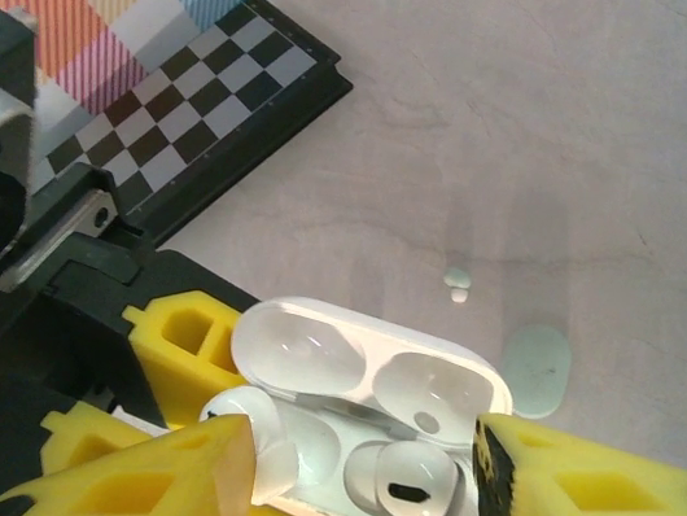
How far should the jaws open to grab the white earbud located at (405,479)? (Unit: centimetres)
1.4 centimetres
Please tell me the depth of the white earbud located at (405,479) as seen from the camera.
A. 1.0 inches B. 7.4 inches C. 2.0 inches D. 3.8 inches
D. 3.8 inches
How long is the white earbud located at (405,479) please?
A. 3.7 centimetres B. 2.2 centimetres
B. 2.2 centimetres
